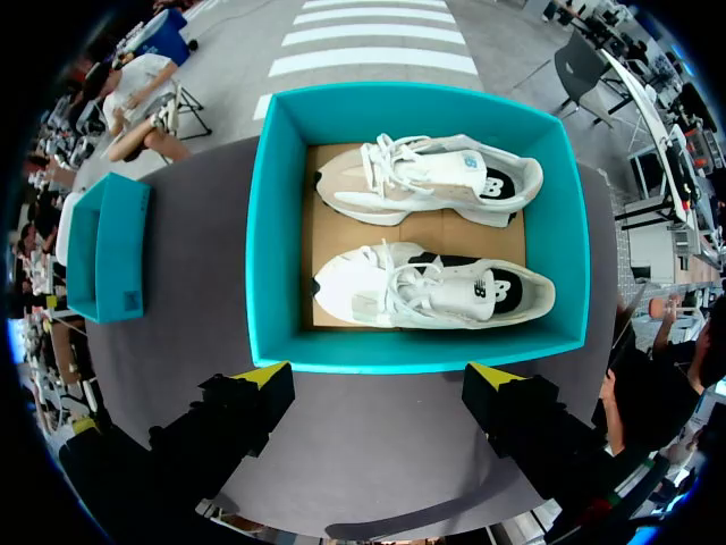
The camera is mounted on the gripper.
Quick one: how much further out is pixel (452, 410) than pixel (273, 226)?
0.104 m
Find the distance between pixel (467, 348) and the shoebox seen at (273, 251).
0.235 m
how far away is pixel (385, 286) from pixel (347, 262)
0.050 m
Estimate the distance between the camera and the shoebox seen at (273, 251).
0.240 m
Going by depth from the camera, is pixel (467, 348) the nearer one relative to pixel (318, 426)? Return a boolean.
true
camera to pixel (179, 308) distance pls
0.336 m
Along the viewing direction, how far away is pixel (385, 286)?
0.252 m
